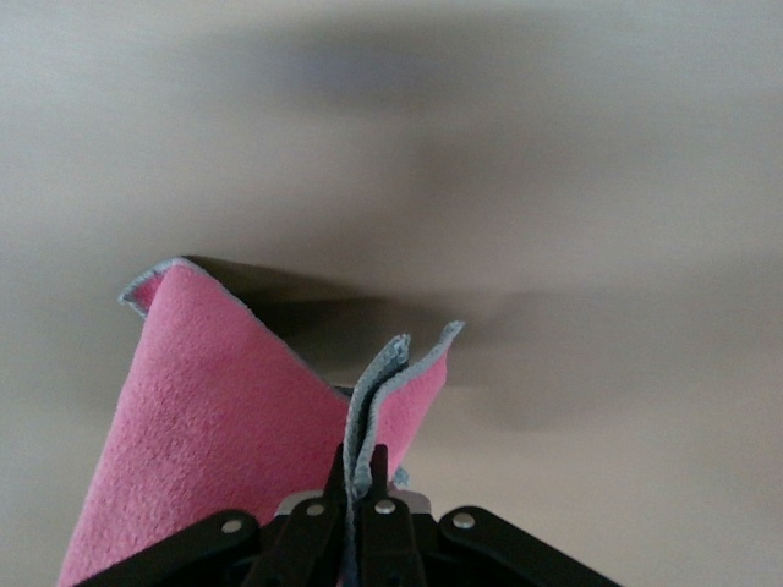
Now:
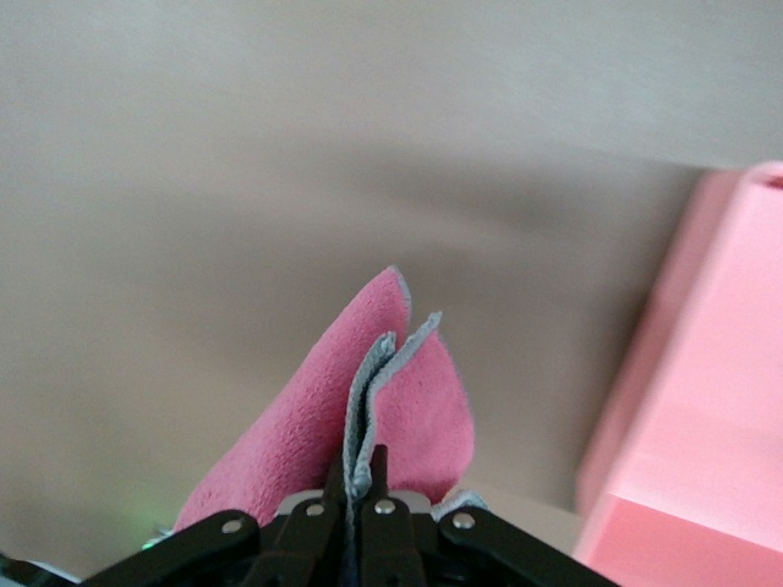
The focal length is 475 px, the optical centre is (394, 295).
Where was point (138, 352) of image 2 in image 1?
hidden
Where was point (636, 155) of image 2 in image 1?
out of view
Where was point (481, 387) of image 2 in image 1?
[696, 523]
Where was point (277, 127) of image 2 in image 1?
[214, 225]
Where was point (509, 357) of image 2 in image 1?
[746, 479]
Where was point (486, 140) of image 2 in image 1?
[654, 134]
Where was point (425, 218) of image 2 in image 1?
[545, 308]
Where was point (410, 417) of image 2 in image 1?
moved
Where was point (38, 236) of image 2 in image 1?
out of view
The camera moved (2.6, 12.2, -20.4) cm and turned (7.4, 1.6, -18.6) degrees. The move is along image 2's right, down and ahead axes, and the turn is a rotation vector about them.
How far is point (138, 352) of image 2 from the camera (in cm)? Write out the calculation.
Same point in image 1: hidden, so can't triangulate
Depth ≈ 56.8 cm
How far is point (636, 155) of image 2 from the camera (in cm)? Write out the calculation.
Same point in image 1: out of view, so can't triangulate
Depth ≈ 35.5 cm
